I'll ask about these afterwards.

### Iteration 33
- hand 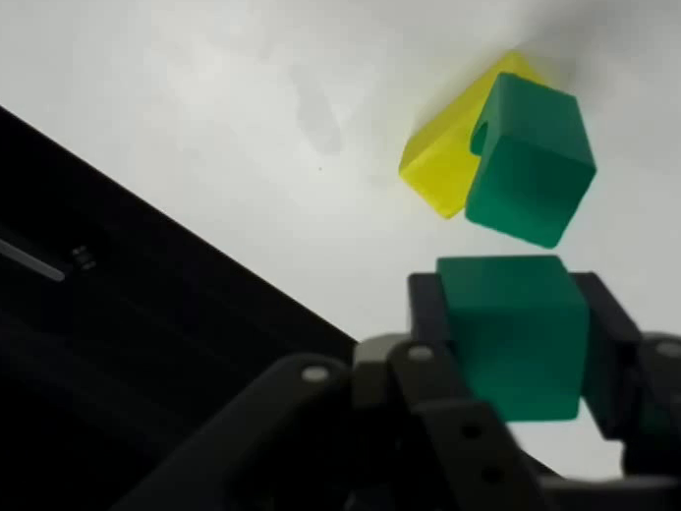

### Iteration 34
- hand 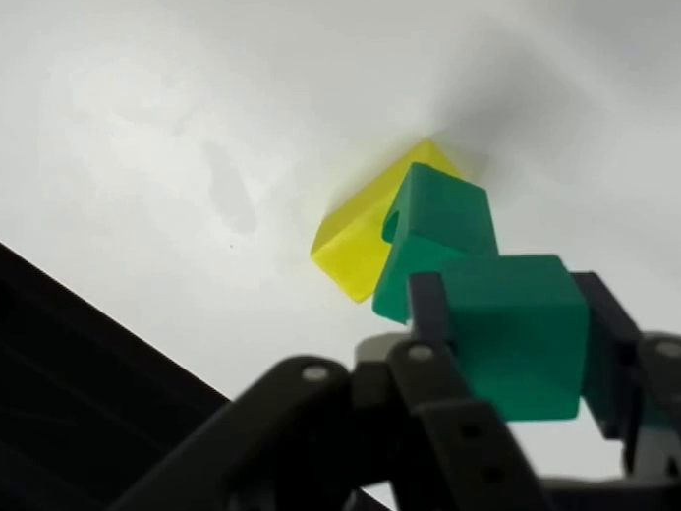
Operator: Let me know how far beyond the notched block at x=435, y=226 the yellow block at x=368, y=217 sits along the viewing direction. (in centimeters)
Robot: Approx. 5.5 cm
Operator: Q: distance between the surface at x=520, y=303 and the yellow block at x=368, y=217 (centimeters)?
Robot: Approx. 12.2 cm
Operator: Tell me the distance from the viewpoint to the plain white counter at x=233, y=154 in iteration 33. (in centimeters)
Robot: Approx. 31.8 cm
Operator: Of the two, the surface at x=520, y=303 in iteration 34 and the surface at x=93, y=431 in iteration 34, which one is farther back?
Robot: The surface at x=93, y=431 in iteration 34
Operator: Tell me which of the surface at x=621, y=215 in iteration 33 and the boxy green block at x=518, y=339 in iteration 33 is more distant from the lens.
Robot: The surface at x=621, y=215 in iteration 33
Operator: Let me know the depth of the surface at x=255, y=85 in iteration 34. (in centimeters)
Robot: Approx. 27.8 cm
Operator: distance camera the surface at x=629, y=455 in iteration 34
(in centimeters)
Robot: Approx. 13.2 cm
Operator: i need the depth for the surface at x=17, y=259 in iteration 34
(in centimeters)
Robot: Approx. 119.4 cm
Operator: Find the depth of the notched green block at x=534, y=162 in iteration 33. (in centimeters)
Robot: Approx. 20.1 cm
